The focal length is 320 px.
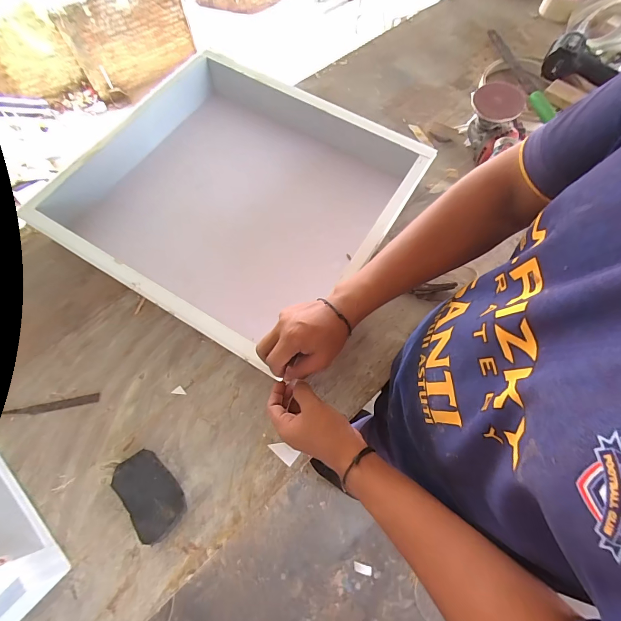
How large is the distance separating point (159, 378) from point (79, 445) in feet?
0.446

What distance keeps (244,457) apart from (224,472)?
3.2cm

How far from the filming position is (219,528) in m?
0.421

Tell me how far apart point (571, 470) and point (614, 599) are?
53 millimetres

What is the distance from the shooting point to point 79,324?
52.1cm

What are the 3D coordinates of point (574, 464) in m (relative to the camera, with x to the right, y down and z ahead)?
(0.131, 0.076, 0.160)

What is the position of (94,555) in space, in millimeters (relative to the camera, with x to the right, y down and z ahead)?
(-277, 314, 414)

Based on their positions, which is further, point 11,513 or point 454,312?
point 11,513

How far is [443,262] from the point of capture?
36.9cm

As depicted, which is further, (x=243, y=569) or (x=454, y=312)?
(x=243, y=569)

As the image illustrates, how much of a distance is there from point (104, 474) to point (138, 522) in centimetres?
8.7

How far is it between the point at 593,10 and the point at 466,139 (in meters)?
0.497

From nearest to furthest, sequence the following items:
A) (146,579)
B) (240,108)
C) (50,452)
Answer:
1. (146,579)
2. (50,452)
3. (240,108)

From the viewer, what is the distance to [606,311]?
0.565 feet

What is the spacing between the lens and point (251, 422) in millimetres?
466

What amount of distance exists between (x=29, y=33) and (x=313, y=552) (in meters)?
1.417

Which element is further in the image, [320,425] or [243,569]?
[243,569]

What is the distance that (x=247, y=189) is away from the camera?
59.7cm

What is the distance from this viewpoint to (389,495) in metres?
0.309

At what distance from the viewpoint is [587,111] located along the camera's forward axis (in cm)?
25.5

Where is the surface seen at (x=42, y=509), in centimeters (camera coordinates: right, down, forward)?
(-36.1, 26.7, 43.5)

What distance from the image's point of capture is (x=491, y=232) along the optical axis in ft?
1.150

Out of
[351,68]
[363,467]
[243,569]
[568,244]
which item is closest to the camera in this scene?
[568,244]
